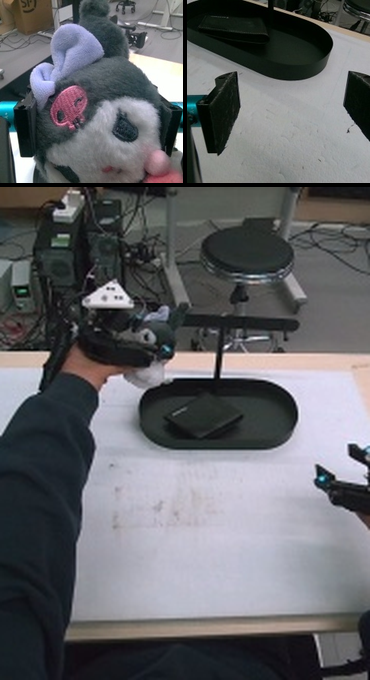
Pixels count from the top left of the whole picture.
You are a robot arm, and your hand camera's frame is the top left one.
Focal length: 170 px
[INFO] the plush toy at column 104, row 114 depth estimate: 7.3 centimeters
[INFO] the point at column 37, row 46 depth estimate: 198.5 centimeters
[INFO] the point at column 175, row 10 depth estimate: 299.4 centimeters
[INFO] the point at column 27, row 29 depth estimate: 223.1 centimeters
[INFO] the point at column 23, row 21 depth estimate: 214.5 centimeters
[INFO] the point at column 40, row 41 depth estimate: 209.9 centimeters
